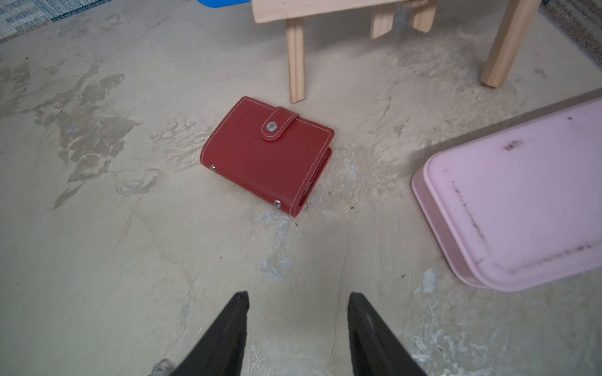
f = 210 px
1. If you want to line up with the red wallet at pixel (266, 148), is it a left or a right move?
Left
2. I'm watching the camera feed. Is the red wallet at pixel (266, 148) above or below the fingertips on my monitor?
Above
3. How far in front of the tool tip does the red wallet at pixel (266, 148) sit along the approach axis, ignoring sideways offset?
12.2 centimeters
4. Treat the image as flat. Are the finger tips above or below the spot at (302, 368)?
Above
